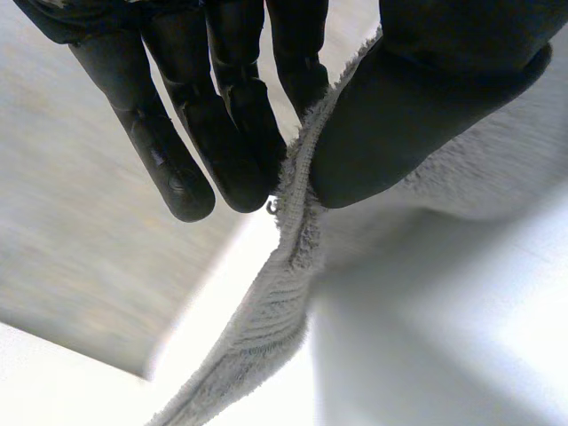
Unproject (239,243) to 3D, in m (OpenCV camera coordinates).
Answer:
(-0.087, 0.053, 0.668)

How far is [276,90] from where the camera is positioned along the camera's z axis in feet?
2.284

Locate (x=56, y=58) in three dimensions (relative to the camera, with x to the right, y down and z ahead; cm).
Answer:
(-35.5, -24.5, 53.6)

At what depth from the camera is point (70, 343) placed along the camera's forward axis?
0.605 metres

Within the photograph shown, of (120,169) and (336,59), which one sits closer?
(120,169)

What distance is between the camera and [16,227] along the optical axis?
546mm

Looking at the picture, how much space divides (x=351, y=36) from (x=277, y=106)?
0.240m

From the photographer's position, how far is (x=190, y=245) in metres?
0.667

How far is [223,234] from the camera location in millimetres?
691

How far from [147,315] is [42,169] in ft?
1.015

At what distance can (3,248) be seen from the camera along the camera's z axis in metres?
0.544

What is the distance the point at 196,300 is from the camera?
663 millimetres

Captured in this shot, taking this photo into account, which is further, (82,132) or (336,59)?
(336,59)

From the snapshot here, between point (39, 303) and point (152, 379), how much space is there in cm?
23.1

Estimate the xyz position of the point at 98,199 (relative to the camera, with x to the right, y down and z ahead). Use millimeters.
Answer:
(-317, -28, 589)

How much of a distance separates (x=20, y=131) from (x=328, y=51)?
0.583 meters

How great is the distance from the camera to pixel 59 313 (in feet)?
1.937

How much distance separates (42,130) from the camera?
0.542 metres

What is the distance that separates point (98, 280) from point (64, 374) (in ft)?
0.509

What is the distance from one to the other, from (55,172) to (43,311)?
234 mm

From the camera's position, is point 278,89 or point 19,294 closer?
point 19,294
